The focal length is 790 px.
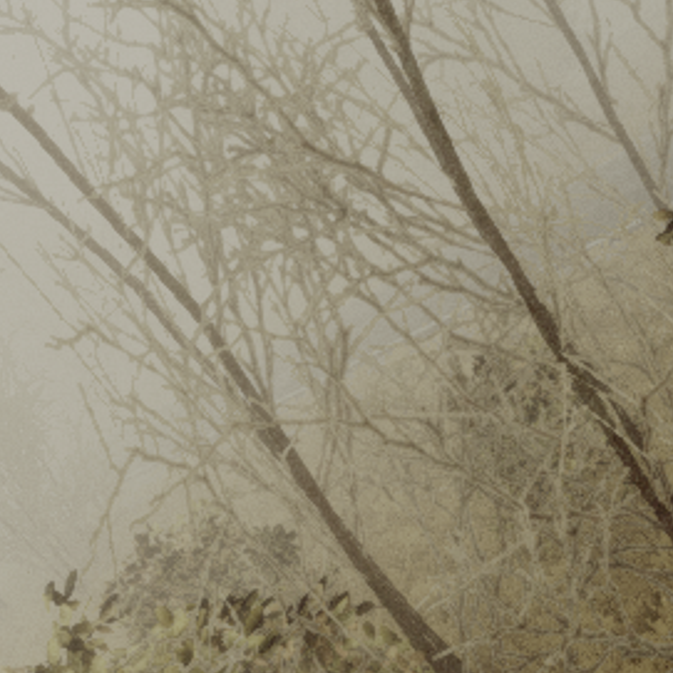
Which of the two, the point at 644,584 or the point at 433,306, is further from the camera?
the point at 433,306

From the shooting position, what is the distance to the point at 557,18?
885cm

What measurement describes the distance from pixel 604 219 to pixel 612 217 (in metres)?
0.23

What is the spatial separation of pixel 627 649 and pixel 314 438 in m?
12.6

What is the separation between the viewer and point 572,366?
16.7ft

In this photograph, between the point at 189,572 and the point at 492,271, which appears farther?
the point at 492,271

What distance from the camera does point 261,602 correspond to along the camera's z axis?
6.72 metres

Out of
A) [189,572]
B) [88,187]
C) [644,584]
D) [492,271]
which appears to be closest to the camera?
[88,187]

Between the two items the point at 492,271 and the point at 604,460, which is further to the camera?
the point at 492,271

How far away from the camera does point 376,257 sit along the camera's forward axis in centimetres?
3489

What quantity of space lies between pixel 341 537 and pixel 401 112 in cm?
3259

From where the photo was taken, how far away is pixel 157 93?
19.6 ft

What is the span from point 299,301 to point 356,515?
29.1 m

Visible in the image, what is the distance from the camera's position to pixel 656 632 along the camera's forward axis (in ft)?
22.9

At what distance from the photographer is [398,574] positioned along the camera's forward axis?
10269 mm

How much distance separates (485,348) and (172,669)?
9.71ft

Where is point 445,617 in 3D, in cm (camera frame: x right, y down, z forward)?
(134, 308, 1002)

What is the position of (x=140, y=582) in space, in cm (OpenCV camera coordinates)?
(-217, 265, 1037)

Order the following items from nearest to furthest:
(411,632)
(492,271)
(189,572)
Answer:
(411,632) → (189,572) → (492,271)

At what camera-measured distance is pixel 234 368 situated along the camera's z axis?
6.36 metres

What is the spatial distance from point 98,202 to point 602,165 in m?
19.8

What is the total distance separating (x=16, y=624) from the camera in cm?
1966

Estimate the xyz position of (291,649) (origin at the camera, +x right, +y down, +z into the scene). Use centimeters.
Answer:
(-24, 192, 577)
